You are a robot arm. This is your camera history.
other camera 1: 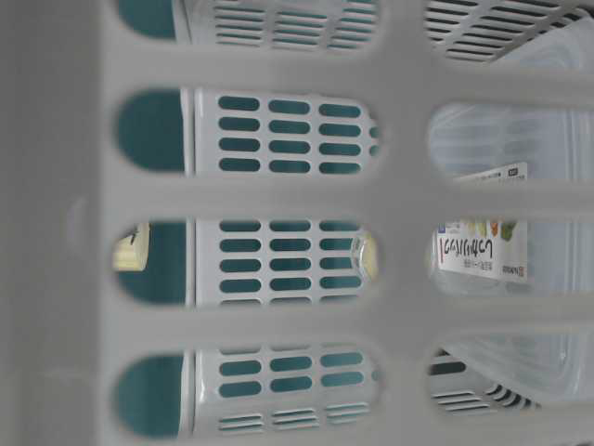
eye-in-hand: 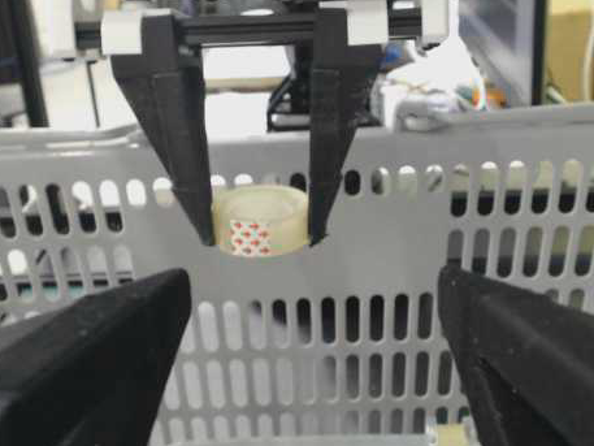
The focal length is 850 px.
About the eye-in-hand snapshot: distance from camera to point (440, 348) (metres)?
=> 0.419
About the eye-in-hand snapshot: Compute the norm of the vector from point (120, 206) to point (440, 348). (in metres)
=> 0.171
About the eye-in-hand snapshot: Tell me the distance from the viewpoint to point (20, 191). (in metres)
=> 0.397
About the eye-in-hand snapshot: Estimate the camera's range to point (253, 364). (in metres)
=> 0.404
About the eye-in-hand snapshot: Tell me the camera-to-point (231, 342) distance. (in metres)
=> 0.398
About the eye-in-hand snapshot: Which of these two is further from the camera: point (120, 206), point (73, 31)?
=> point (120, 206)
